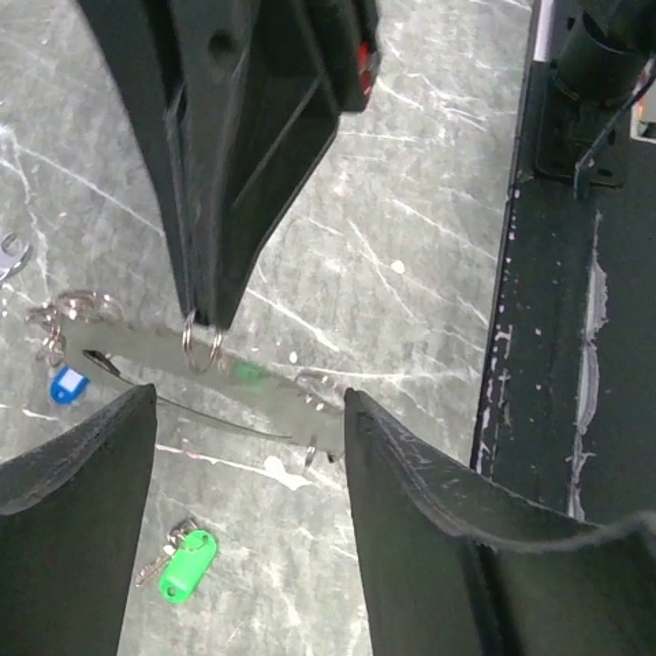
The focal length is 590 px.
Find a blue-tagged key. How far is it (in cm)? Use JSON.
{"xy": [59, 392], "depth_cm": 42.9}
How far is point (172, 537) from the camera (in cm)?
39.5
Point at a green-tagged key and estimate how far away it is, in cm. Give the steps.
Position in the image: (196, 552)
Edge pixels: (166, 600), (208, 533)
Span in the image = sqrt((208 - 166)^2 + (600 - 533)^2) = 79 px
Actual span: about 5.0 cm
Distance from the camera = focal length * actual span / span in the image = 590 * 5.0 / 79 = 37.3 cm
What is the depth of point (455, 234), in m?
0.457
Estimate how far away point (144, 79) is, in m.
0.148
